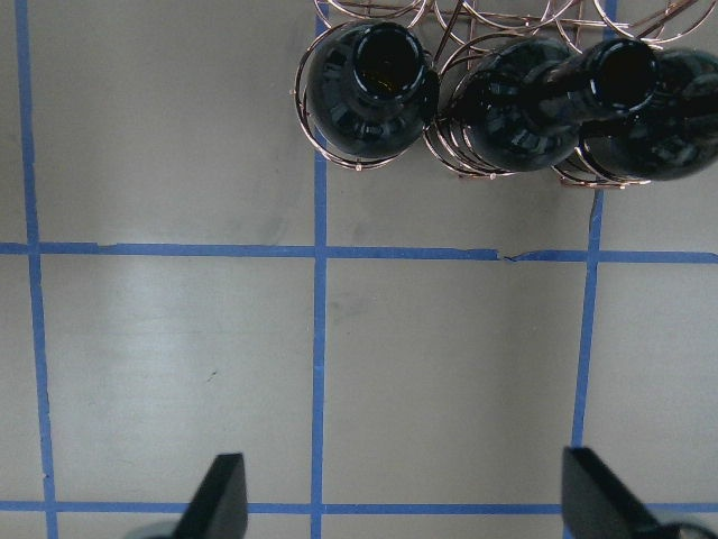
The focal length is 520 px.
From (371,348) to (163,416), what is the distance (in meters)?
0.197

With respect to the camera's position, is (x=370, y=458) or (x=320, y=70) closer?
(x=320, y=70)

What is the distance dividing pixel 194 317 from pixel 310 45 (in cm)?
24.9

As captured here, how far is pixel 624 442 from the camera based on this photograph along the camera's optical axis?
0.478 meters

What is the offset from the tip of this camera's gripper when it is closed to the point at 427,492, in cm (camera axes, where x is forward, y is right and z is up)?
(32.1, 4.7, -15.0)

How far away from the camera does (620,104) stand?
7.46 inches

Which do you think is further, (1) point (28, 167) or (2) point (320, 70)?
(1) point (28, 167)

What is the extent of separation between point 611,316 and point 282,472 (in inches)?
12.96

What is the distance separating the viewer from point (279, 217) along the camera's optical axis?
0.442 meters

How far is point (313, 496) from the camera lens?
1.571ft

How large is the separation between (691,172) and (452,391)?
0.266m

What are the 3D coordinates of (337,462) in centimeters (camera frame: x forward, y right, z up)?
(47.5, -2.6, -17.9)

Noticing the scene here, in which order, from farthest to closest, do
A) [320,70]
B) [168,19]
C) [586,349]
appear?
1. [586,349]
2. [168,19]
3. [320,70]

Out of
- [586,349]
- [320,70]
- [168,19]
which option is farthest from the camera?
[586,349]

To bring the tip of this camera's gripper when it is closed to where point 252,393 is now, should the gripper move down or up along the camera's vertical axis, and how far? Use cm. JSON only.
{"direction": "down", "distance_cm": 5.4}

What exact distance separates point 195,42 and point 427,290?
282mm

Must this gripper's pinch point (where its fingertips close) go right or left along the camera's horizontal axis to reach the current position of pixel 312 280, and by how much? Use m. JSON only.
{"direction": "left", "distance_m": 0.057}

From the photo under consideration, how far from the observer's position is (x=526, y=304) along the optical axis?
1.500ft

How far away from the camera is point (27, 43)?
1.370 feet

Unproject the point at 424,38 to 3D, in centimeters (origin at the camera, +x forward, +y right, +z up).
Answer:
(42.0, 4.8, 18.4)

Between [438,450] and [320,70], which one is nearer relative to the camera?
[320,70]

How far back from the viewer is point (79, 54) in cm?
42.0

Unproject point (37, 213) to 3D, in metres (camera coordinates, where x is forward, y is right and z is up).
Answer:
(0.437, -0.278, 0.044)

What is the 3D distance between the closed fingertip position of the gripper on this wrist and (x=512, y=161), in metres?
0.187

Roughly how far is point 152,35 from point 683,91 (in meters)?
0.382

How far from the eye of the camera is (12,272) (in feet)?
1.456

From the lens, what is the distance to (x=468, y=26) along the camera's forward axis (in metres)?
0.421
